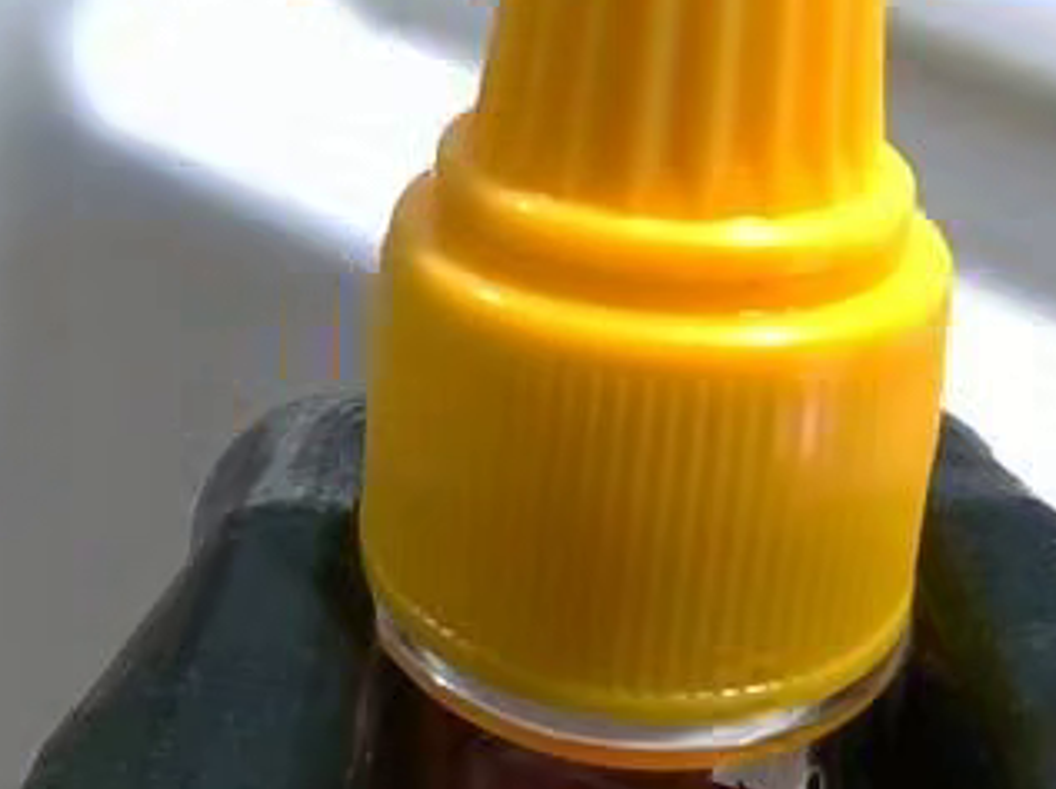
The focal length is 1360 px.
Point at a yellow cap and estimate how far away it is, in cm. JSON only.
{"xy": [657, 321], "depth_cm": 5.6}
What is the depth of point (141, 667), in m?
0.064
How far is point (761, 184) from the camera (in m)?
0.057
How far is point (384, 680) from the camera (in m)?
0.067
